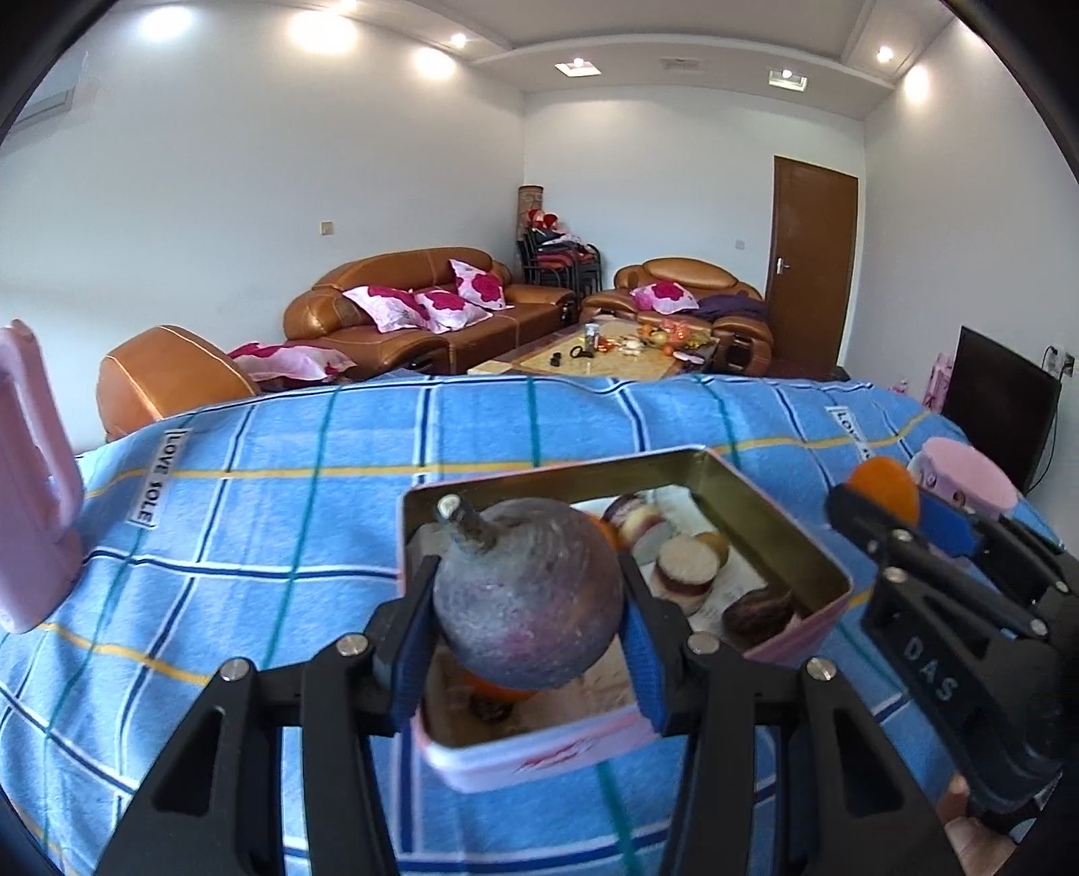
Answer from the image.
> width of the dull purple-brown round fruit seen at (530,579)?
44 mm
